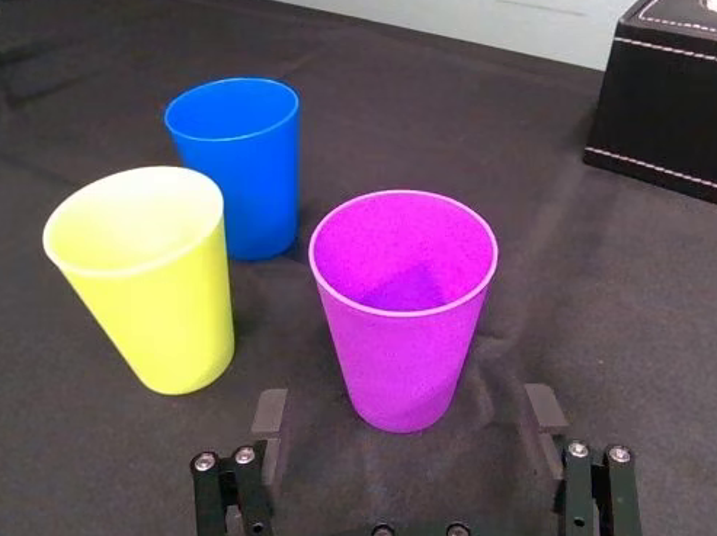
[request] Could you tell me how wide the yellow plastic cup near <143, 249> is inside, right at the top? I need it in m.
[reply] ~0.06 m
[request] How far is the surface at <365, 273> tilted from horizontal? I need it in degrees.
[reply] ~86°
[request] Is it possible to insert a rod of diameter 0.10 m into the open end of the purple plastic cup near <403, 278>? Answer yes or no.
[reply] No
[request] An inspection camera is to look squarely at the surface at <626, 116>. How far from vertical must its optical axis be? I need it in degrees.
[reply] ~89°
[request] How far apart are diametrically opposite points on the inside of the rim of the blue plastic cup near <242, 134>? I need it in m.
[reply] ~0.06 m
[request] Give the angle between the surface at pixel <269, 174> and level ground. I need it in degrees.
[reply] ~82°
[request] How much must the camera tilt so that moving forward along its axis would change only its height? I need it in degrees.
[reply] ~46°
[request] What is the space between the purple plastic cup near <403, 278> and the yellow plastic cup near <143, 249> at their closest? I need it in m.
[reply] ~0.03 m
